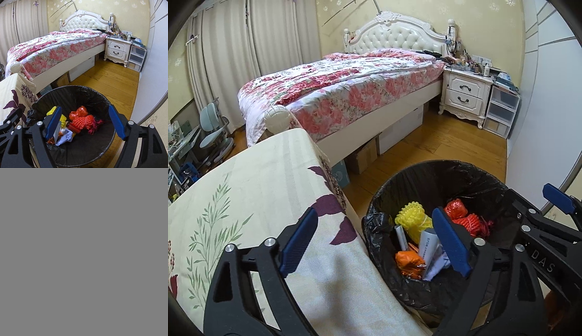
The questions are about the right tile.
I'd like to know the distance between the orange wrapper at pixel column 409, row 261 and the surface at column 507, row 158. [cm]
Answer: approximately 144 cm
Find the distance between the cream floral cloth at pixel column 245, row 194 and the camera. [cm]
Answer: approximately 17 cm
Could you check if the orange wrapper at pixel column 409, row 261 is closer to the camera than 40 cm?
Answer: yes
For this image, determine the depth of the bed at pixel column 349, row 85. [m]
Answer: approximately 0.64 m
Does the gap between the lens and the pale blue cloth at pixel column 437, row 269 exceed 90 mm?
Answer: yes
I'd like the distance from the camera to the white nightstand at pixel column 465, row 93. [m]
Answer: approximately 1.30 m
